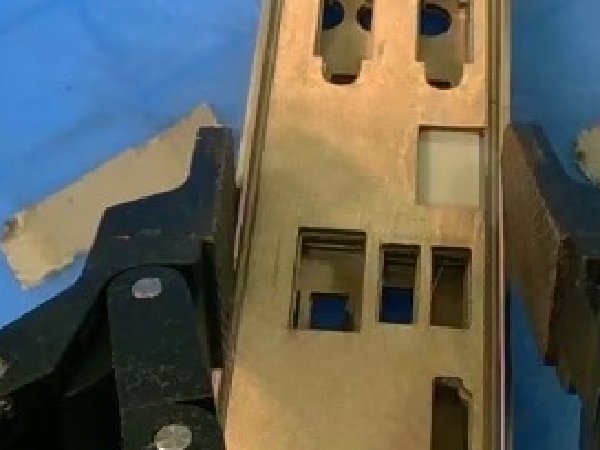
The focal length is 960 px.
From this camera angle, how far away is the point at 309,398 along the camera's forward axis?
0.154 m

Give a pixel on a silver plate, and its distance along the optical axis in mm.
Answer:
(371, 234), 163 mm

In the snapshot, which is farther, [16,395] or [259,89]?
[259,89]

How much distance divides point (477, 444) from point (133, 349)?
65 millimetres

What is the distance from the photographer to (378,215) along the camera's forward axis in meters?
0.164

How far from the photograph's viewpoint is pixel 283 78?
176 mm

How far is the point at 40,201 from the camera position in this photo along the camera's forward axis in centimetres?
17.5

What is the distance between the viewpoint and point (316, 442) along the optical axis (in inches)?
5.93

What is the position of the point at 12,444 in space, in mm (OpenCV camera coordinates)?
(-30, 23, 102)

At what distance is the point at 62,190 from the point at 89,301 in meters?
0.062

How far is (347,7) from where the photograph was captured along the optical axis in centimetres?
18.4

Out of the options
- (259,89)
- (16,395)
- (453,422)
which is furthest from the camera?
(259,89)

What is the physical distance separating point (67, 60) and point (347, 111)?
58 millimetres

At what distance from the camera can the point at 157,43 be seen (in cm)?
18.9

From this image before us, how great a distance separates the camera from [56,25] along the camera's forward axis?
191 mm

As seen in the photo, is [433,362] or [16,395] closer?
[16,395]

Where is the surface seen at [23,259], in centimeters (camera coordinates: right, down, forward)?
(-4.9, 0.6, 17.1)

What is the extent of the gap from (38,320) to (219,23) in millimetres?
93
